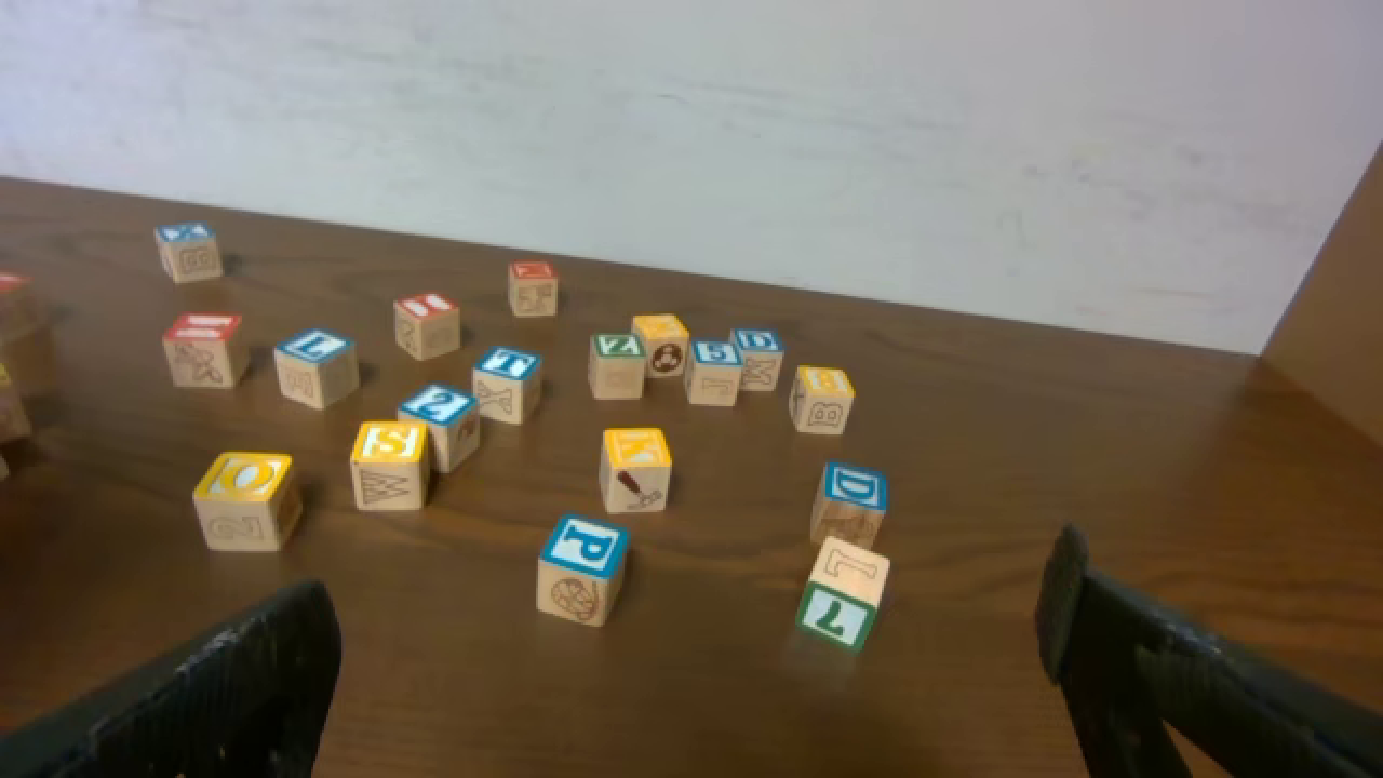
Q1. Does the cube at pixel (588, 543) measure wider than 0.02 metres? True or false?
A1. true

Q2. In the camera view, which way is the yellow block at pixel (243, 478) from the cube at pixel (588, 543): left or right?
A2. left

